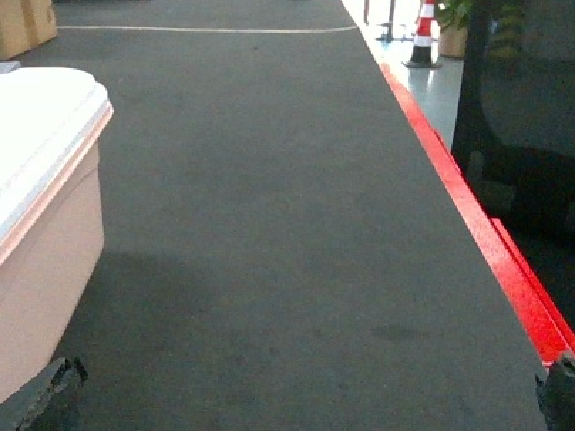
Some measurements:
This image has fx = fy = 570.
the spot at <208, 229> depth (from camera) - 57.1cm.
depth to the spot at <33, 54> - 118.7cm.
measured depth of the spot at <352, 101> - 95.9cm.
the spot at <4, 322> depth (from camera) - 29.7cm.
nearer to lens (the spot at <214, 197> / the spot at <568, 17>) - The spot at <214, 197>.
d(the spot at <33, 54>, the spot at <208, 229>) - 84.1cm.
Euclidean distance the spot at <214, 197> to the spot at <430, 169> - 27.6cm.
